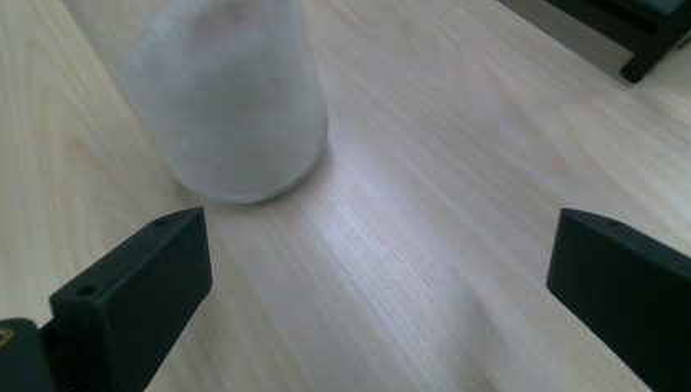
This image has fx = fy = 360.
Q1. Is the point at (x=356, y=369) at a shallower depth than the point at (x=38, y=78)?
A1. yes

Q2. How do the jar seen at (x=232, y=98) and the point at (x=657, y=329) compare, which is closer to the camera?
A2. the point at (x=657, y=329)

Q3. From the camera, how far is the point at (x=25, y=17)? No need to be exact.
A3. ~10 inches

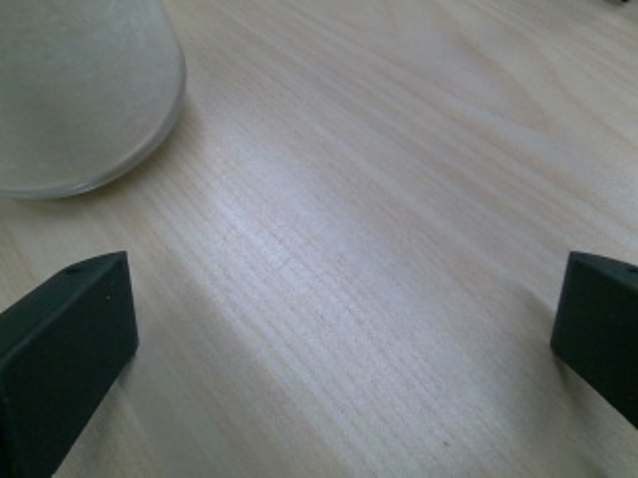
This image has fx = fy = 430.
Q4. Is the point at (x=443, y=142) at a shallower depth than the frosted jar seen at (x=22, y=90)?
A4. no

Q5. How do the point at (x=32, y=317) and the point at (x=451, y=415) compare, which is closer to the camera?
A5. the point at (x=32, y=317)

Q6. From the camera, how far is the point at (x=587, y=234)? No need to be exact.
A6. ~6 inches

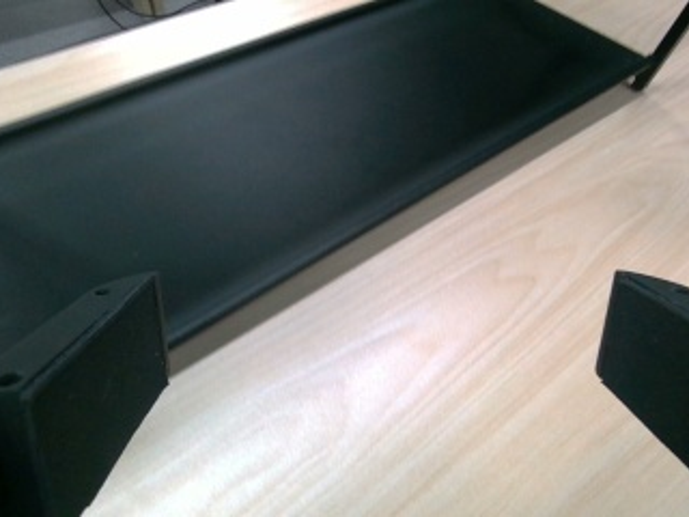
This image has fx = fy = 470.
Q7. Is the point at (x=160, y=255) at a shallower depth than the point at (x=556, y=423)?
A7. no

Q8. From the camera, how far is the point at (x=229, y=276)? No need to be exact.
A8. ~10 inches

